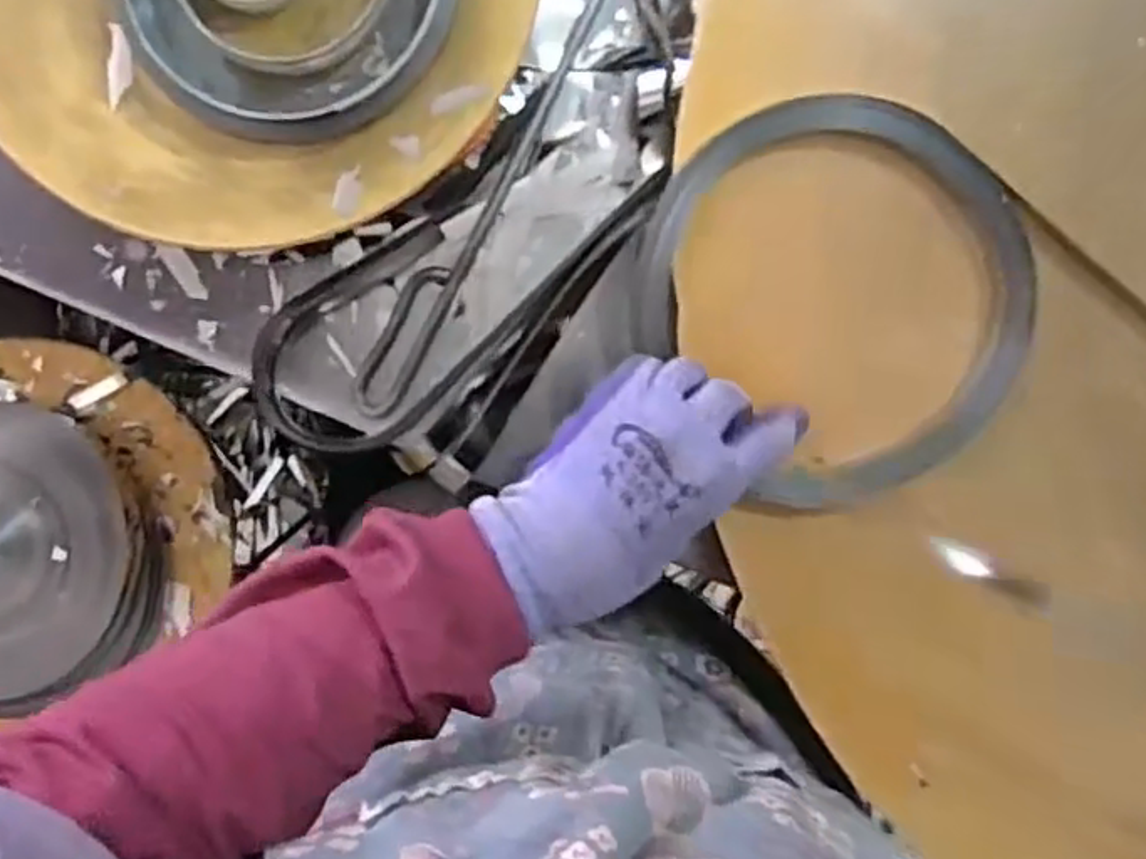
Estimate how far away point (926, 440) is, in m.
0.450
